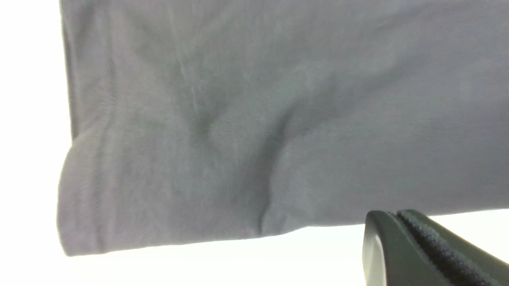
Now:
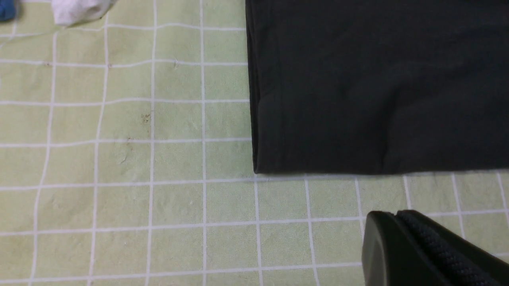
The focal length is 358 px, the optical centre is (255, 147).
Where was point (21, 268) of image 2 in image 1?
out of view
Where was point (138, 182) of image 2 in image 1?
out of view
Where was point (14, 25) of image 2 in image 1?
out of view
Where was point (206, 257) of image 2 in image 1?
out of view
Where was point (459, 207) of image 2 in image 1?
hidden
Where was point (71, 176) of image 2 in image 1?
out of view
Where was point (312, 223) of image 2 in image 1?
out of view
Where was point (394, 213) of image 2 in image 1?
on the gripper
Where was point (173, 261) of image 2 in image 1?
out of view
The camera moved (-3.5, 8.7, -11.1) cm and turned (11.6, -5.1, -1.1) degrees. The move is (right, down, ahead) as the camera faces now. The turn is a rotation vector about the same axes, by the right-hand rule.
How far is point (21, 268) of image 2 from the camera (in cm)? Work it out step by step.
Match in image 1: out of view, so can't triangulate
Depth by eye: about 30.2 cm
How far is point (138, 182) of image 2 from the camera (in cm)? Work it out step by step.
Match in image 1: out of view, so can't triangulate
Depth by eye: about 32.6 cm
